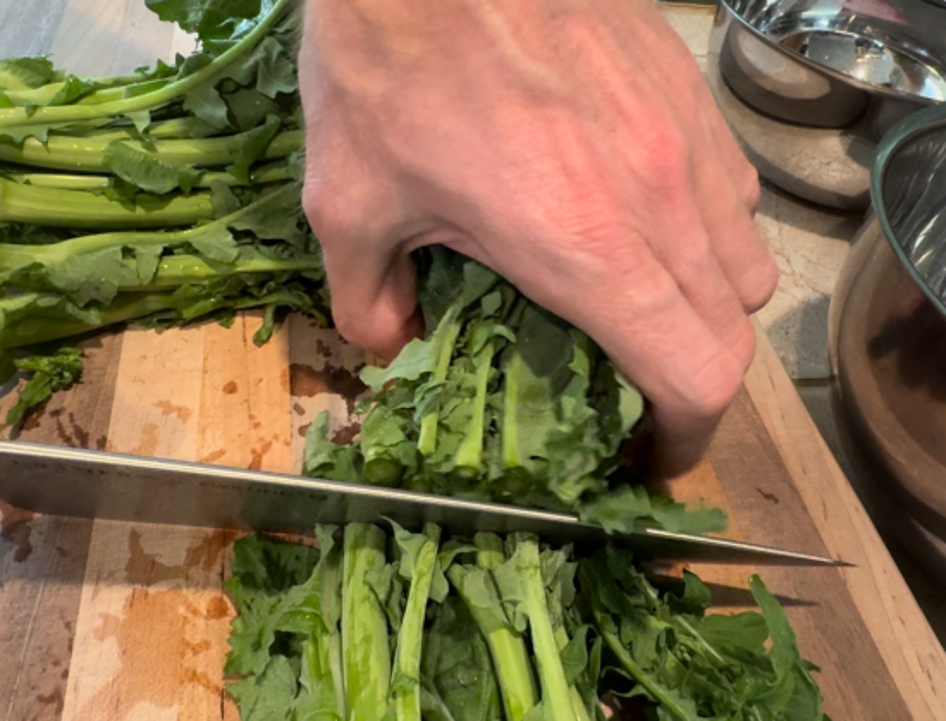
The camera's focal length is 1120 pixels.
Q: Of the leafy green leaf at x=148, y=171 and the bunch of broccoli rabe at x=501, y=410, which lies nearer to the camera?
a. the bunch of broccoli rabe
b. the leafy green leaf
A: a. the bunch of broccoli rabe
